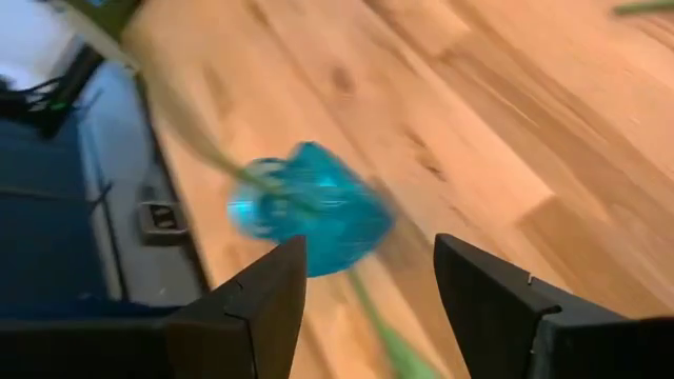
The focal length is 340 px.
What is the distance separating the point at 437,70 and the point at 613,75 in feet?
0.400

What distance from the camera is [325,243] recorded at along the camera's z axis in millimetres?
208

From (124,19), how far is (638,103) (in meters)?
0.748

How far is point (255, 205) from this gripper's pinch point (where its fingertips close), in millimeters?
114

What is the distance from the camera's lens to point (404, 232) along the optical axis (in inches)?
10.94

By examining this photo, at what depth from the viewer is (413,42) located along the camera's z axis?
1.010ft

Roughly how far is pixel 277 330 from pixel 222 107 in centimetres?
41.2

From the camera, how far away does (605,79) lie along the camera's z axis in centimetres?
22.6

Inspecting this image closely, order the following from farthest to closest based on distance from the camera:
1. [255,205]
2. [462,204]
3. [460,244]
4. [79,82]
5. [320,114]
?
[79,82] > [320,114] > [462,204] > [255,205] > [460,244]

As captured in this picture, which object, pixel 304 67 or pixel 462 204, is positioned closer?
pixel 462 204

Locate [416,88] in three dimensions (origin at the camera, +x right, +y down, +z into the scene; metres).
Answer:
(0.064, -0.088, 0.297)

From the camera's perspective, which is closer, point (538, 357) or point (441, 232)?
point (538, 357)

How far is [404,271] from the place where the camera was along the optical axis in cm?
27.2

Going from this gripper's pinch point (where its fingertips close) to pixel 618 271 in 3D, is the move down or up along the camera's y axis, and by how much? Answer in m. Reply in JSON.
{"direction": "down", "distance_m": 0.031}

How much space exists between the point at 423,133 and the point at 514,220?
0.099 m

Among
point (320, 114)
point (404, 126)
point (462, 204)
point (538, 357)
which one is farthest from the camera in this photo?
point (320, 114)

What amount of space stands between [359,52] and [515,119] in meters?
0.165

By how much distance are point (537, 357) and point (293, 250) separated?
0.059 metres

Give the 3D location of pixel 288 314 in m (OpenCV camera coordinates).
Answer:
(-0.013, 0.030, 0.081)

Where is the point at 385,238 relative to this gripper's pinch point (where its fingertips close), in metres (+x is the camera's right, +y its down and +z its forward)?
(0.025, 0.022, 0.176)

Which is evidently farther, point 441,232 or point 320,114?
point 320,114

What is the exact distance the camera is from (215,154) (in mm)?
425

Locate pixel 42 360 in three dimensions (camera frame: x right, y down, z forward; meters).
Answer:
(-0.032, 0.018, 0.035)

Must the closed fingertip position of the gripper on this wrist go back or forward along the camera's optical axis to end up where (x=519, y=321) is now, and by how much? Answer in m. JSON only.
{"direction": "back", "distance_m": 0.046}

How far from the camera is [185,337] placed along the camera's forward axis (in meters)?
0.039

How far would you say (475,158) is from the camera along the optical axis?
260 millimetres

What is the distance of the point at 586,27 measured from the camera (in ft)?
0.778
